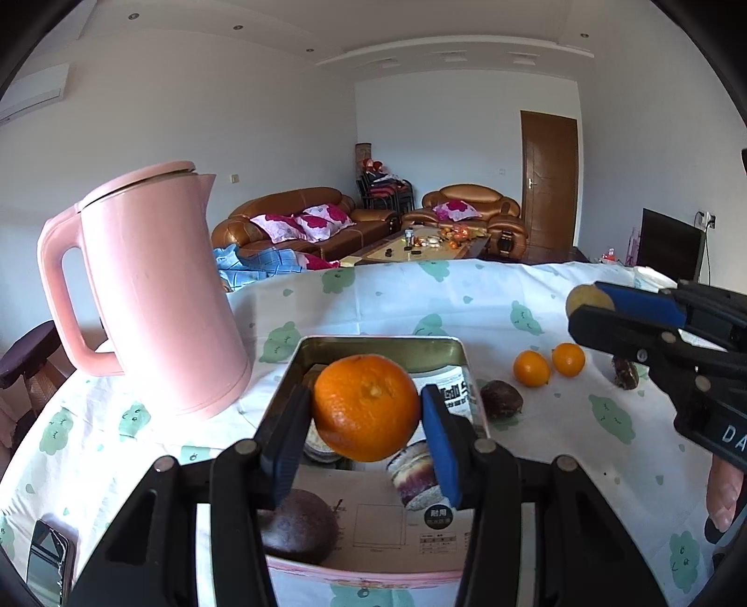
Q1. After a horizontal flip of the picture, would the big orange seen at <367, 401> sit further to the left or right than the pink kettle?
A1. left

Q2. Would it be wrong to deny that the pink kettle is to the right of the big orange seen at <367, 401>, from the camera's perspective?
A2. no

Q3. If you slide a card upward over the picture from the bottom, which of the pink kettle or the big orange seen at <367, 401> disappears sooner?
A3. the big orange

